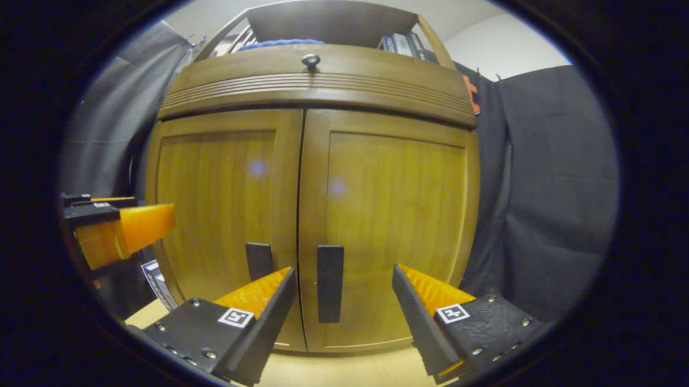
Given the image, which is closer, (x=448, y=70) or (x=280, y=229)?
(x=280, y=229)

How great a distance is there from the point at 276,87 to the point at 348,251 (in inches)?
10.58

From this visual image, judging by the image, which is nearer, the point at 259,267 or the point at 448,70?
the point at 259,267

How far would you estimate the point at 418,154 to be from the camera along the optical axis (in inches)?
8.82

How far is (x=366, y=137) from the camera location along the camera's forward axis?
21.5 centimetres

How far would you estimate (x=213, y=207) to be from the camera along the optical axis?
0.190m

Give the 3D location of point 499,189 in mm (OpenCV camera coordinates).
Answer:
(756, -22, 671)

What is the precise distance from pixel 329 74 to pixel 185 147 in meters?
0.239

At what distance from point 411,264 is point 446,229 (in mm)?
76

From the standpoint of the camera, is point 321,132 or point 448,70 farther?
point 448,70

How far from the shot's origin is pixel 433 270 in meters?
0.237

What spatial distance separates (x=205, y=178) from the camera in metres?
0.187

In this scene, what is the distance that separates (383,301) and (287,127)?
30.0 cm

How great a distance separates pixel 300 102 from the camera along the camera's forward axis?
8.39 inches

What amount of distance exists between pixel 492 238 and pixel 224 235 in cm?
103.7

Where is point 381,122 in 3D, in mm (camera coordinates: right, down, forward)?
(47, -102, 217)

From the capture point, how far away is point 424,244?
23.2 cm

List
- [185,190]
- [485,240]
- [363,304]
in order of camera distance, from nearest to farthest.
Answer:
[185,190], [363,304], [485,240]

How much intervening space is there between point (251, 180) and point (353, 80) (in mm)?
208

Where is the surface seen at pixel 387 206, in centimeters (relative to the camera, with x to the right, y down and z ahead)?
(5.2, 1.8, 22.2)

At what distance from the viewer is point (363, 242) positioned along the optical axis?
0.723 feet

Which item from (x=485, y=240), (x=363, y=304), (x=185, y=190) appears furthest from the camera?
(x=485, y=240)

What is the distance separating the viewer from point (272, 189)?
200mm
